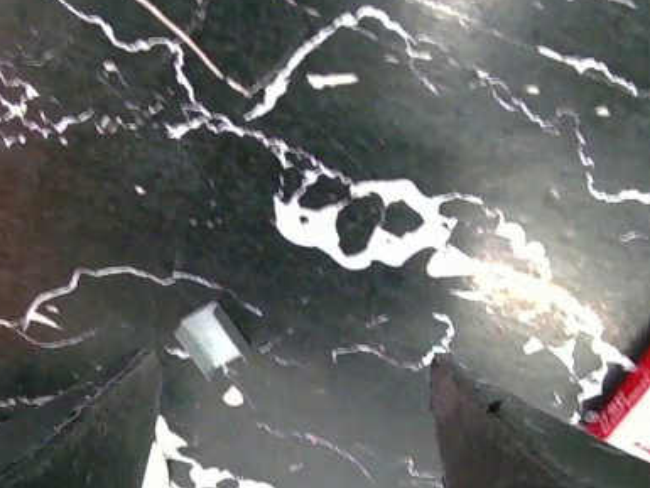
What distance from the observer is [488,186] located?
0.531 ft

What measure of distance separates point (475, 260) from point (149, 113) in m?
0.09

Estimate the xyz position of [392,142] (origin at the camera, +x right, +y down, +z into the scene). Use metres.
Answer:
(0.016, -0.024, 0.159)

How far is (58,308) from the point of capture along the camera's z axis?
178mm

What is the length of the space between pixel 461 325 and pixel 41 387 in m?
0.12

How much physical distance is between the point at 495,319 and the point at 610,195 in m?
0.04

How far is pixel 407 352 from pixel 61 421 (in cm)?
10.3

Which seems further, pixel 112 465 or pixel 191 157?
pixel 191 157

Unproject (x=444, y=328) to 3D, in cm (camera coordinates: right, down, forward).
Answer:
(3.2, 2.3, 17.5)

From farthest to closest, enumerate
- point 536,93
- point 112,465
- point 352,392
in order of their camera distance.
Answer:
point 352,392, point 536,93, point 112,465

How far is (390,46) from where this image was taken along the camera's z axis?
15.2cm

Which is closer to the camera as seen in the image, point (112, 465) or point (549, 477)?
point (549, 477)

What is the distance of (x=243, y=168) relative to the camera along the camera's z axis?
163mm

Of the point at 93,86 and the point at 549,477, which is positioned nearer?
the point at 549,477

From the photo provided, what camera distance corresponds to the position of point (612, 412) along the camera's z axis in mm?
177

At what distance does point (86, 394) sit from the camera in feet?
0.36

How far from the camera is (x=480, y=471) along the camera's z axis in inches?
4.28

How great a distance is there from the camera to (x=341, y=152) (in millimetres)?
161

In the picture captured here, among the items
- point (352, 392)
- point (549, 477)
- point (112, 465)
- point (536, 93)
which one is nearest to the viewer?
point (549, 477)

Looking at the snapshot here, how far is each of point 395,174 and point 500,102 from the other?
0.03 meters

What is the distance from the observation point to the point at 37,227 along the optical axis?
0.17 m

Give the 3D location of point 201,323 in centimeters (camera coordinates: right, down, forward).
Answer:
(-3.3, 2.2, 17.6)

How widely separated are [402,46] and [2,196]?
10.7cm
